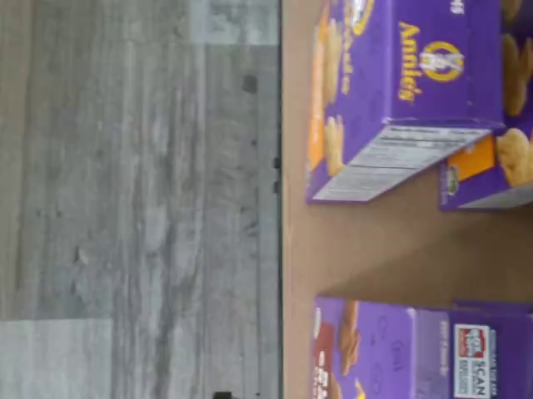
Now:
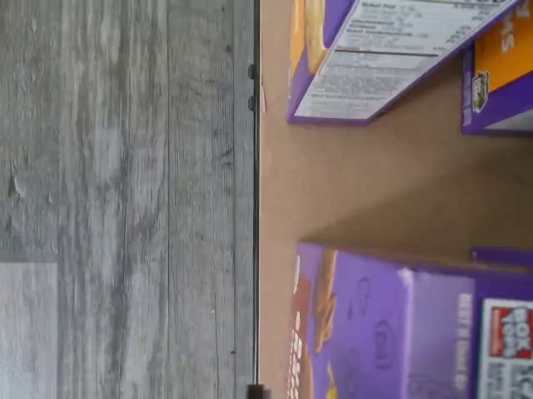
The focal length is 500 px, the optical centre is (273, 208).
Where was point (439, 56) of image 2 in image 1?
[417, 169]
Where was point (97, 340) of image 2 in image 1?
[144, 384]
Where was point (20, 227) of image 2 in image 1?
[83, 289]
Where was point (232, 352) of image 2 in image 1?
[257, 394]
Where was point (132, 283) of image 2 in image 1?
[173, 335]
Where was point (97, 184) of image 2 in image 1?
[146, 253]
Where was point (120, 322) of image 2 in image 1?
[163, 368]
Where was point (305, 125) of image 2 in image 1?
[318, 204]
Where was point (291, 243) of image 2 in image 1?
[309, 299]
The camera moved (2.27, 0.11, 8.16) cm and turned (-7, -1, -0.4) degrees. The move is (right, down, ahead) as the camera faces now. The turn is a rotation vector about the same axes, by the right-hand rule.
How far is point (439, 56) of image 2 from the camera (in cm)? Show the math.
In image 1: (417, 169)
Lens distortion: small
Without the rotation = (417, 169) rotated by (7, 1, 0.4) degrees = (430, 107)
Disparity in y = 107 − 56 = 51 px
Pixels from centre = 107 − 208 = -101 px
Depth = (focal length × move down − pixels from centre × move ahead) / disparity = (500 × 0.11 − (-101) × 8.16) / 51 = (55 − (-824.16)) / 51 = 879.16 / 51 = 17.2 cm
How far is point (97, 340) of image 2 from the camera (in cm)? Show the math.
In image 1: (144, 384)
Lens distortion: small
Without the rotation = (144, 384) rotated by (7, 1, 0.4) degrees = (157, 316)
Disparity in x = 157 − 97 = 60 px
Pixels from centre = 157 − 273 = -116 px
Depth = (focal length × move right − pixels from centre × move ahead) / disparity = (500 × 2.27 − (-116) × 8.16) / 60 = (1135 − (-946.56)) / 60 = 2081.56 / 60 = 34.7 cm
